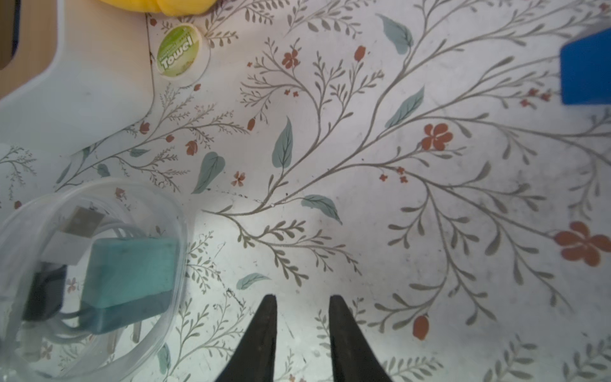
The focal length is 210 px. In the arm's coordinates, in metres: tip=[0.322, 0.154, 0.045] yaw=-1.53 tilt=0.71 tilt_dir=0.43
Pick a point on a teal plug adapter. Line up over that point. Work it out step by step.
Teal plug adapter: at (117, 277)
Going straight down, the gripper lands at: (321, 289)
Gap right in the picture ≈ -0.112 m
Gap up in the picture ≈ 0.005 m
Picture right, in the arm's axes = (cos(yaw), sin(yaw)) = (cos(-1.53), sin(-1.53)) = (0.041, -0.999)
Picture up, in the arm's axes = (-sin(yaw), cos(yaw)) = (0.999, 0.041)
Move = gap right × picture right + gap up × picture up = -0.112 × (0.041, -0.999) + 0.005 × (0.999, 0.041) = (0.000, 0.112) m
Goal = tip + move = (0.322, 0.154) + (0.000, 0.112) = (0.322, 0.266) m
Length of the move = √(0.000² + 0.112²) = 0.112 m
Lined up before moving (within 0.02 m)? 0.112 ≥ 0.02, so no
